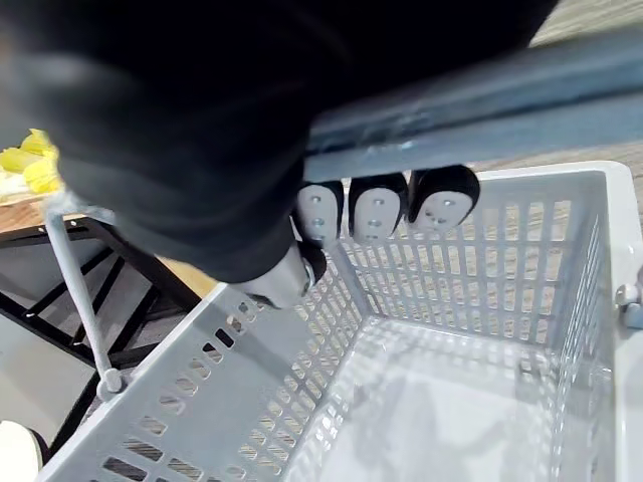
- Find the depth of point [337, 391]. Reply in plain English.
- That's 36.3 cm.
- distance camera the handle at [503, 95]
Reply in plain English.
- About 4.9 cm from the camera.
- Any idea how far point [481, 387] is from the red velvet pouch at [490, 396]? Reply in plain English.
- I can't spot any red velvet pouch.
- Between point [587, 210] and point [204, 359], what's closest to the camera? Reply in plain English.
- Point [587, 210] is closest.
